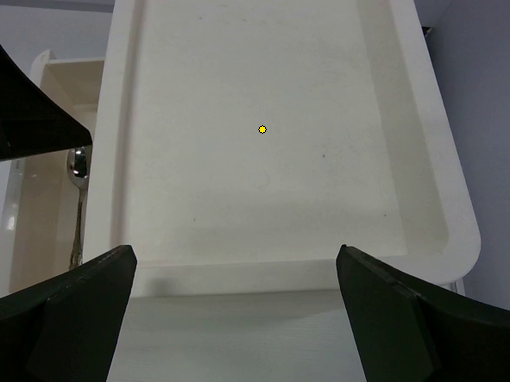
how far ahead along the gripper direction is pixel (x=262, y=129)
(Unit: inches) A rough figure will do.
About 4 inches, forward only.
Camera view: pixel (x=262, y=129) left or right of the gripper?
Right, that's it.
